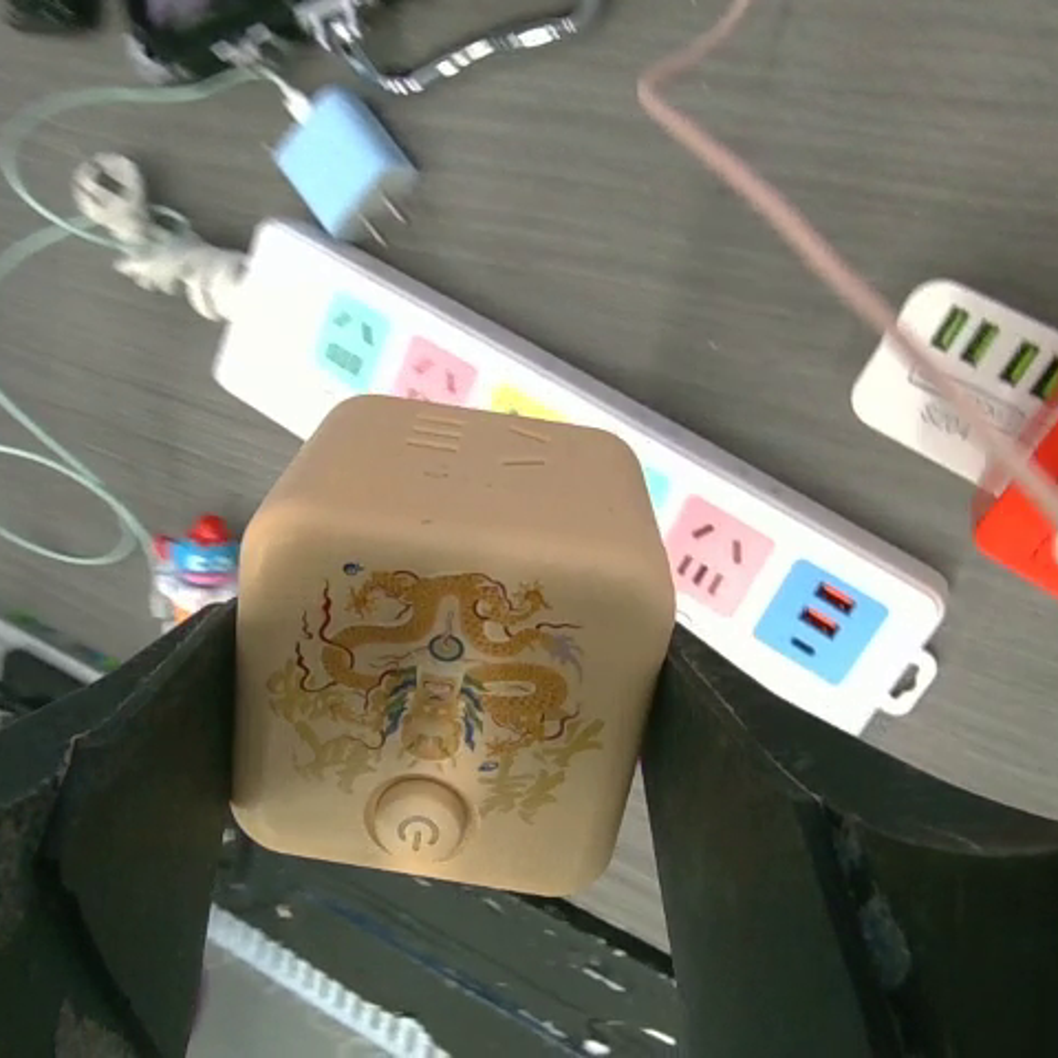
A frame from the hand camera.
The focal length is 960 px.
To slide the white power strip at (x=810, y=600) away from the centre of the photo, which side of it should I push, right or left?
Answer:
Left
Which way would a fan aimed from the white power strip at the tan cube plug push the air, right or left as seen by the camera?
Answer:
Left
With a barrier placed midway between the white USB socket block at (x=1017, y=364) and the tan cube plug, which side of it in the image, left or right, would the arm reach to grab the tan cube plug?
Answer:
Left
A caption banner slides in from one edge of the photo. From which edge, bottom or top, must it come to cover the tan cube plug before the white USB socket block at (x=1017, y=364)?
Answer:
Bottom
